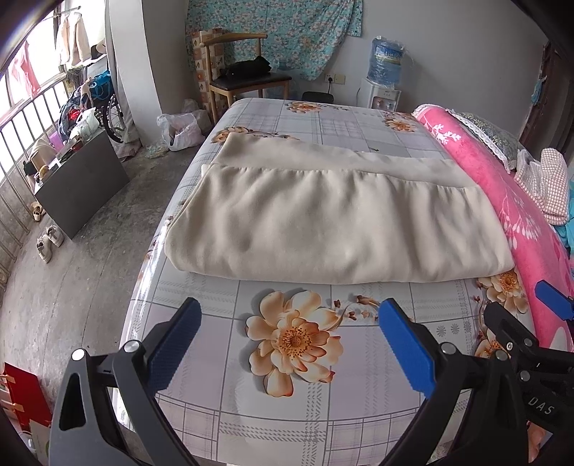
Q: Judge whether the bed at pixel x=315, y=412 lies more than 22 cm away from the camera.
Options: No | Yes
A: No
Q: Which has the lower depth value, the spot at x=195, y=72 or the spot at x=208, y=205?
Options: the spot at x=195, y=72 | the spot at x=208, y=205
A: the spot at x=208, y=205
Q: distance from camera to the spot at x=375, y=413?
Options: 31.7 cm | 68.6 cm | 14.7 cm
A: 14.7 cm
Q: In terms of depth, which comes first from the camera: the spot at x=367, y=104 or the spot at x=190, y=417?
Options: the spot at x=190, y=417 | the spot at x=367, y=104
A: the spot at x=190, y=417
